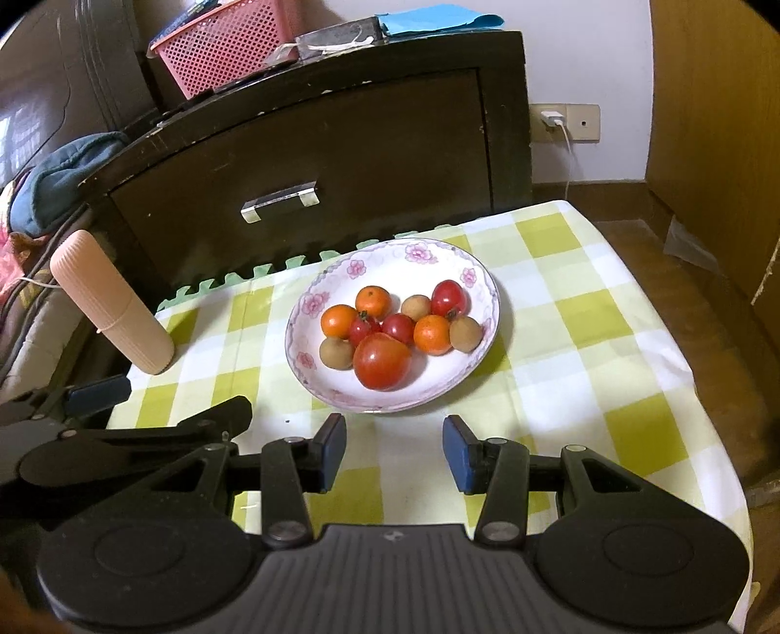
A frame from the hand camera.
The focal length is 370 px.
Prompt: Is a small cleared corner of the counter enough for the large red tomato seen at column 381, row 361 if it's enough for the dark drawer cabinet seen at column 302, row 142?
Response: Yes.

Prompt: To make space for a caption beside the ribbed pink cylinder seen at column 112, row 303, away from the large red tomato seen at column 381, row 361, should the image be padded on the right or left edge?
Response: Left.

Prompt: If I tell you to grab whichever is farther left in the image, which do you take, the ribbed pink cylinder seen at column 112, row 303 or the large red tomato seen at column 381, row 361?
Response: The ribbed pink cylinder.

